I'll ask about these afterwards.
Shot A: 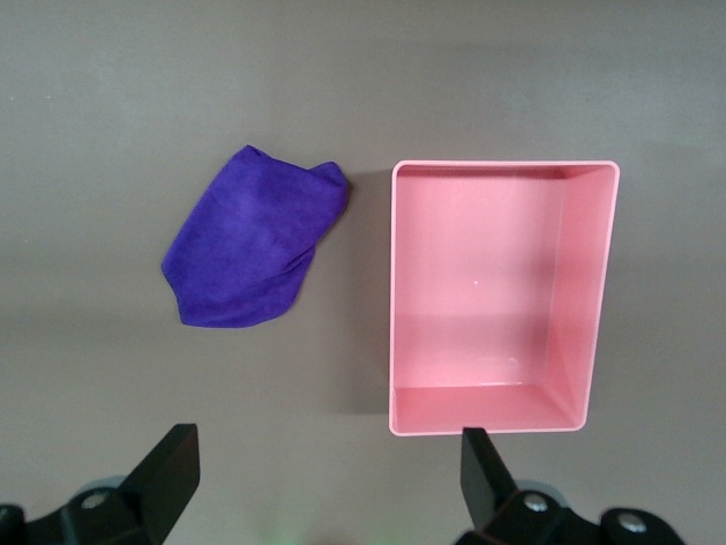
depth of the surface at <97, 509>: 4.0 in.
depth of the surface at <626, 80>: 21.1 in.
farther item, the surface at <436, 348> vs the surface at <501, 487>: The surface at <436, 348>.
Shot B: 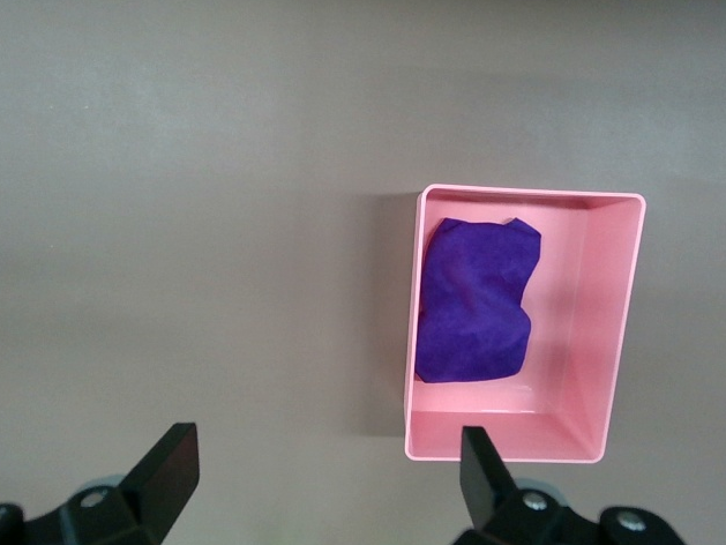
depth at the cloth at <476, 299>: 22.3 in.
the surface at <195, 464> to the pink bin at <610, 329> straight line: 20.1 in.
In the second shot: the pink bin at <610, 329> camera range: 20.6 in.
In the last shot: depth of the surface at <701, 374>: 24.3 in.
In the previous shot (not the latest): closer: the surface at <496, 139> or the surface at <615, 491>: The surface at <496, 139>.
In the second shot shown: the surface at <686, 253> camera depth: 23.0 in.
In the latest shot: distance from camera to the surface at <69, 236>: 22.2 in.
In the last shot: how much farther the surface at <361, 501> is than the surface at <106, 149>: 4.2 in.
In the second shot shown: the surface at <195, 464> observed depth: 5.8 in.
